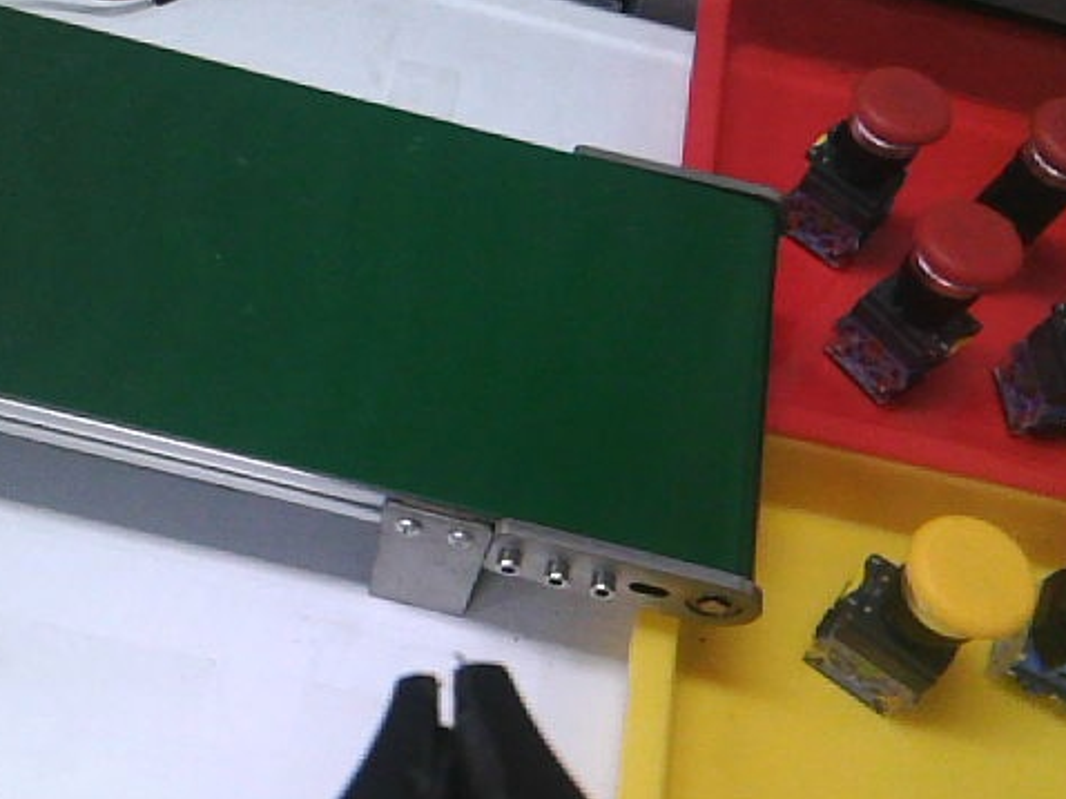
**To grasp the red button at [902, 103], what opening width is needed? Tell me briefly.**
Maybe 1.4 in.

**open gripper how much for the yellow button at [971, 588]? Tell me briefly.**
1.4 in, roughly.

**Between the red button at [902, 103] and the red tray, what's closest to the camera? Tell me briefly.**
The closer one is the red button.

